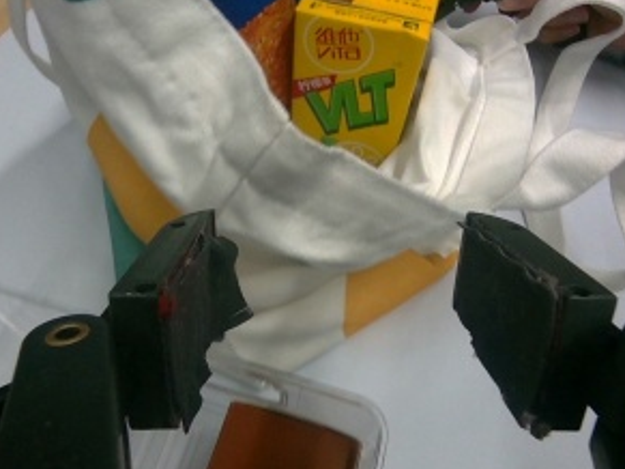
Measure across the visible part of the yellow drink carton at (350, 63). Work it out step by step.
Physical size ≈ 6.2 cm
Edges: (295, 50), (418, 81)
Apparent size = √((418 - 295)² + (81 - 50)²) = 127 px
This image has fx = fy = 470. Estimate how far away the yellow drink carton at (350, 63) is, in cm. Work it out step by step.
Distance = focal length × physical size / apparent size = 470 × 6.2 / 127 = 22.9 cm
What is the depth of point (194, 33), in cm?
14.2
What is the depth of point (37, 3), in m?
0.165
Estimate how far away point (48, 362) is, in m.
0.063
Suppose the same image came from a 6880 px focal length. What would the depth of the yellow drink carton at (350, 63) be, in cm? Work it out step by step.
Distance = focal length × physical size / apparent size = 6880 × 6.2 / 127 = 335.9 cm
